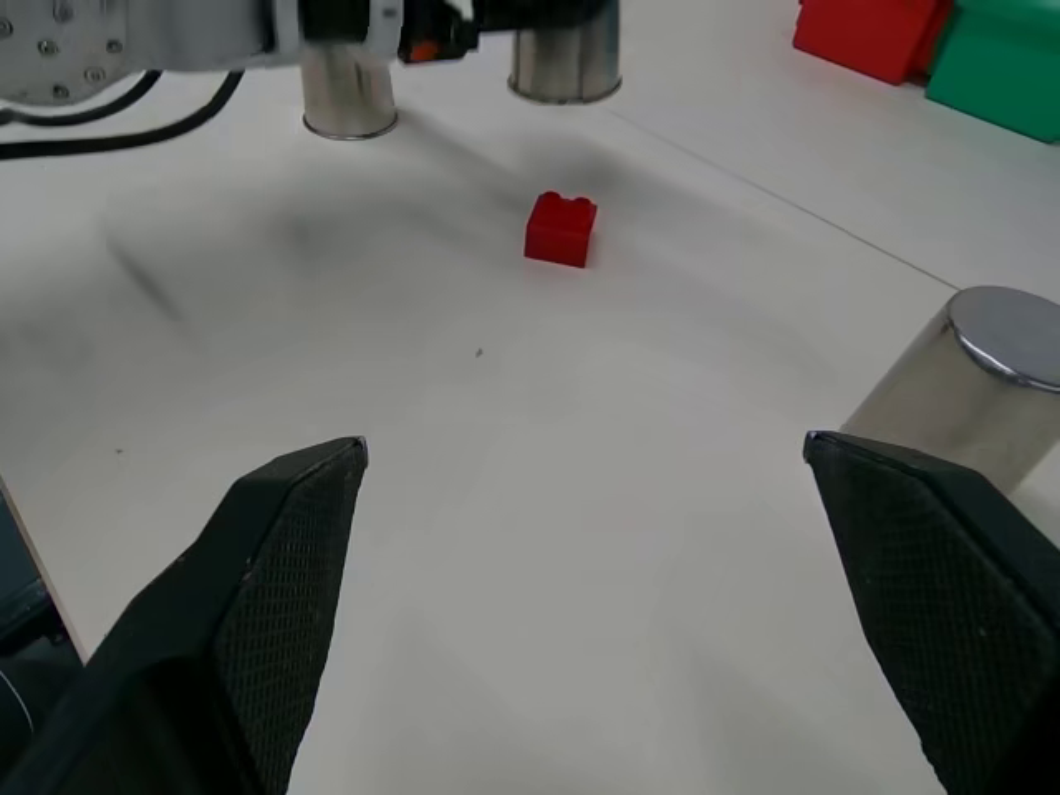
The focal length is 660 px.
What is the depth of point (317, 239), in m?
0.322
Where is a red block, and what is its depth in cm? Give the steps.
Pixel: (562, 229)
Opposite edges: (528, 222), (590, 234)
Apparent size = √((590 − 528)² + (234 − 222)²) = 63 px
True size ≈ 3.0 cm
Depth = focal length × true size ÷ apparent size = 660 × 3.0 ÷ 63 = 31.4 cm
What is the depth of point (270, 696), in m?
0.066
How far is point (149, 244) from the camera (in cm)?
30.9
